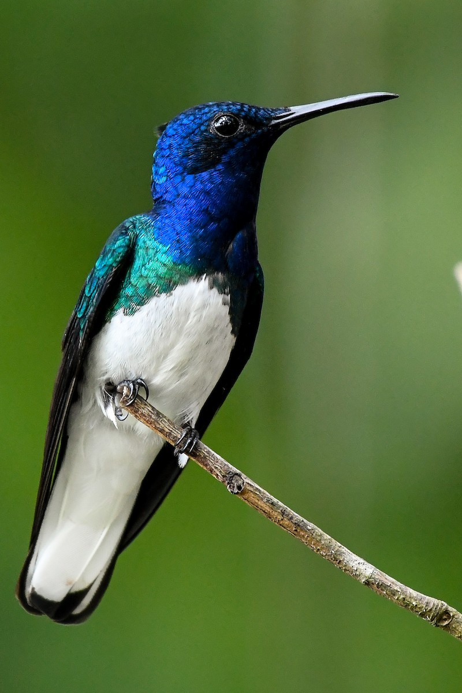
From the camera, how far is the hummingbird at <153, 346>?
(A) 15.8 cm
(B) 7.7 cm
(A)

